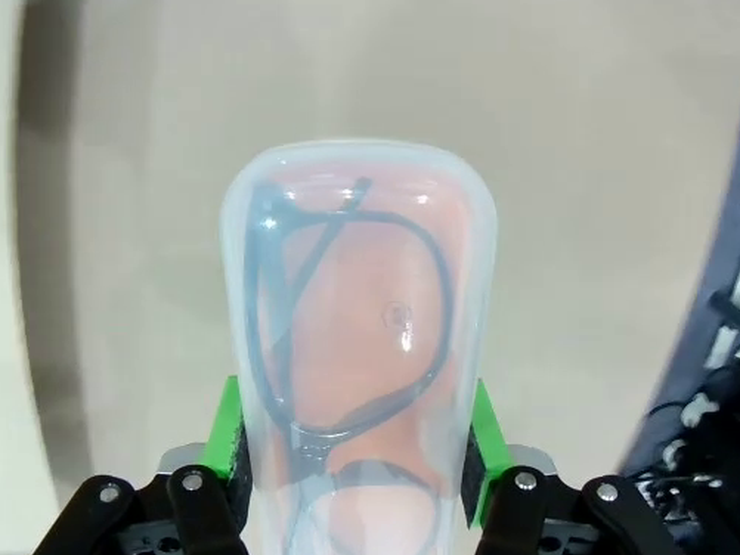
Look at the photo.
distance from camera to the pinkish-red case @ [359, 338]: 12.2 centimeters
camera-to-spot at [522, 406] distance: 27.7 centimeters
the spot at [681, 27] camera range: 20.5 centimeters
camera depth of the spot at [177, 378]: 26.1 centimeters
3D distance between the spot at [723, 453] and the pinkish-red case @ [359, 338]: 145.1 centimeters
